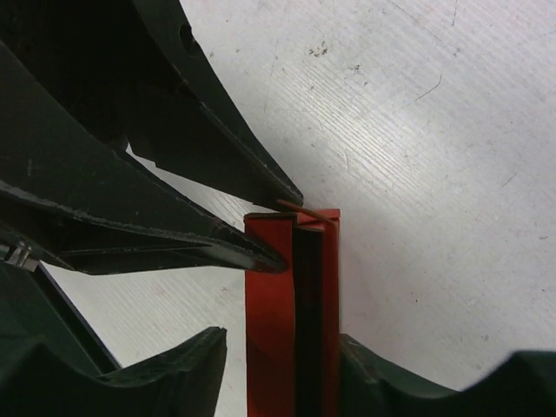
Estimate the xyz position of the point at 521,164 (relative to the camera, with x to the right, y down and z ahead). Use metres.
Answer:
(0.135, -0.024, 0.186)

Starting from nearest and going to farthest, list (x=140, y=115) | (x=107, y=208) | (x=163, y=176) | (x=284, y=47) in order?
(x=107, y=208) < (x=140, y=115) < (x=284, y=47) < (x=163, y=176)

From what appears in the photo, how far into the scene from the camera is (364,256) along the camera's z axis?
0.209 metres

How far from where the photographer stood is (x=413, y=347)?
202 mm

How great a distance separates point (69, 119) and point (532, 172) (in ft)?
0.710

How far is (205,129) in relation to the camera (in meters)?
0.119

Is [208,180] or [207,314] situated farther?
[207,314]

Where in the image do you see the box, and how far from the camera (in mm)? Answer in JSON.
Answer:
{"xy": [271, 330], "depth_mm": 140}

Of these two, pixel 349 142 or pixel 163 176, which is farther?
pixel 163 176

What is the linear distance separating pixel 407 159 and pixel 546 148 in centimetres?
7.1

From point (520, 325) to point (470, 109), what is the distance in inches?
4.89

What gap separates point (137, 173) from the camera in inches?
3.51

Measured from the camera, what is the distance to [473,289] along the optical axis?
0.193m

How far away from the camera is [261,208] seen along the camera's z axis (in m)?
0.225

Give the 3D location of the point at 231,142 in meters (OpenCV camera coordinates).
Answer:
(-0.016, -0.023, 0.123)

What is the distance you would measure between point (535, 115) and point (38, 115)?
0.225 meters

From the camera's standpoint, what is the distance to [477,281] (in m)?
0.193

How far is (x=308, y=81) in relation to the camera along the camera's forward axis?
0.712ft
